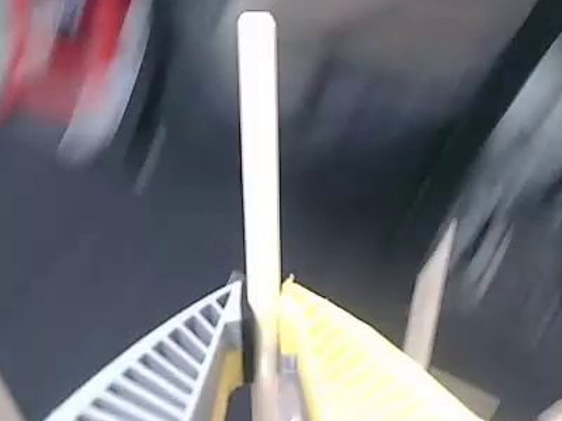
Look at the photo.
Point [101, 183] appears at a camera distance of 473mm.
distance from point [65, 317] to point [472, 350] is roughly 272mm
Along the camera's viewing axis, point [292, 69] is 666mm out.
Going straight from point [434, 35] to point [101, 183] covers 325mm.
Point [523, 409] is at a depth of 424mm.
